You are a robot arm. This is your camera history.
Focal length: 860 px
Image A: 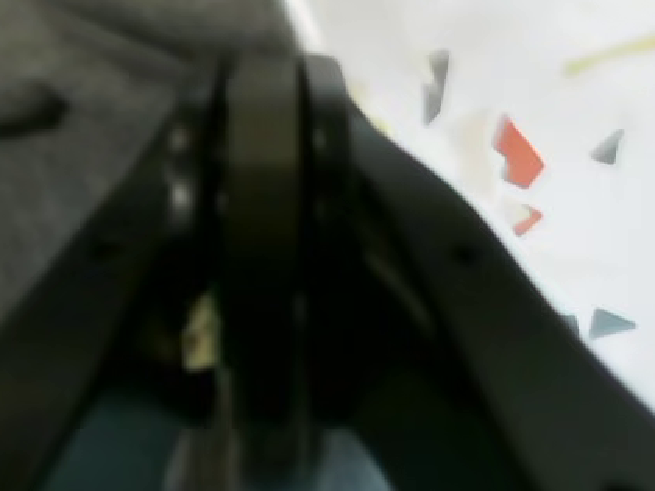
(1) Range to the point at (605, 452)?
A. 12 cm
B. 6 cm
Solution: B
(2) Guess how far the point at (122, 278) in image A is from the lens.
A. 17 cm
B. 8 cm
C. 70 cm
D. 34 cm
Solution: B
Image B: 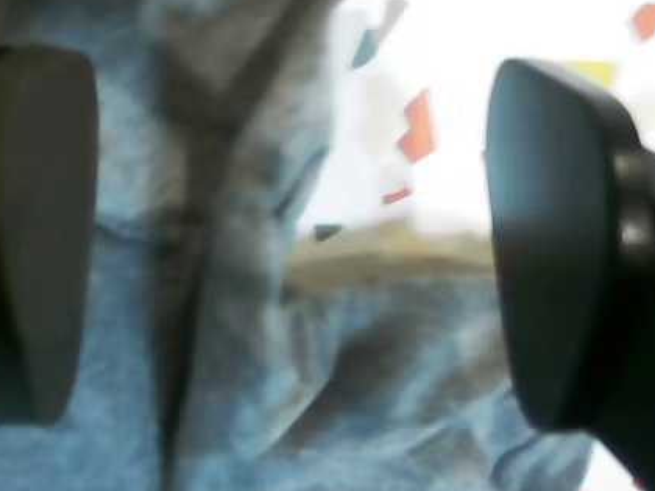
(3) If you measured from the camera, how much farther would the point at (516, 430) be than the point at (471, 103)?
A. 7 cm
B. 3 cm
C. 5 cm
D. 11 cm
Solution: C
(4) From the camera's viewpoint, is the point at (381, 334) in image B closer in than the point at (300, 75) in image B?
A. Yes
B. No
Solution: B
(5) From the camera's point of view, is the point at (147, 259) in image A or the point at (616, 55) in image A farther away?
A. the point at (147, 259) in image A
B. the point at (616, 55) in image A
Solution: B
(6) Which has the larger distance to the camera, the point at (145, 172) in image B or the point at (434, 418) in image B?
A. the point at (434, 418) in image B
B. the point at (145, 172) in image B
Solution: A
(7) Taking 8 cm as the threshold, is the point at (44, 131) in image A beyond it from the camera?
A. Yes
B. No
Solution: A
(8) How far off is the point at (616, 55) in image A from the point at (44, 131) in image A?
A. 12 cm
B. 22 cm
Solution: A
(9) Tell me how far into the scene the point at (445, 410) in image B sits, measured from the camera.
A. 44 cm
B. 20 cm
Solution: B
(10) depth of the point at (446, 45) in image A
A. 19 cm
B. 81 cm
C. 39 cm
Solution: A
